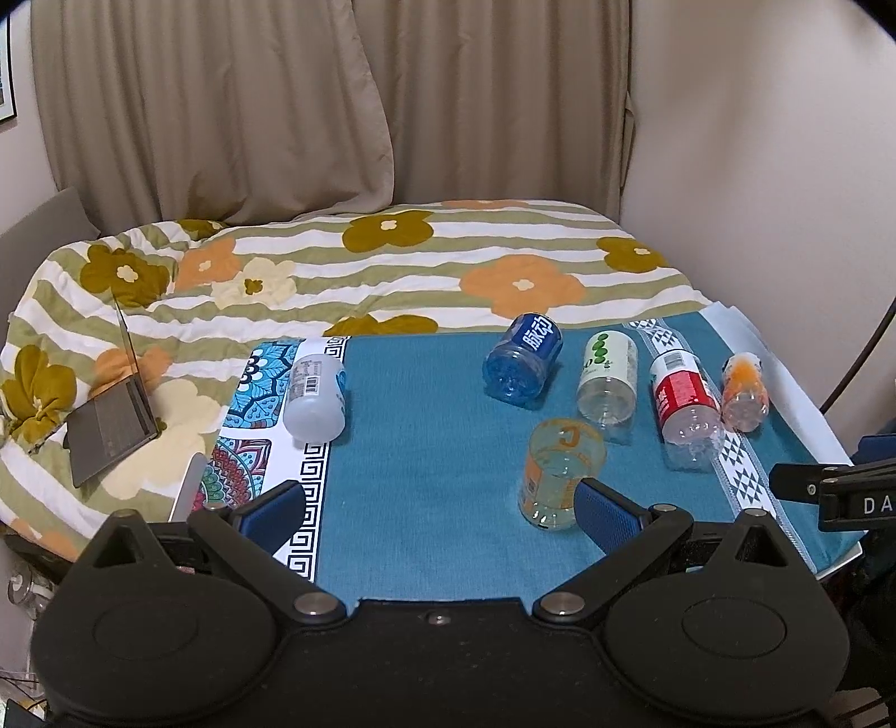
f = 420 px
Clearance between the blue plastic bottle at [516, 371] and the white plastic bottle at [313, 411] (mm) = 136 millimetres
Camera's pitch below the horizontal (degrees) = 41°
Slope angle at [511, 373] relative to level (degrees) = 86°
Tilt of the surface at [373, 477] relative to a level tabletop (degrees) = 0°
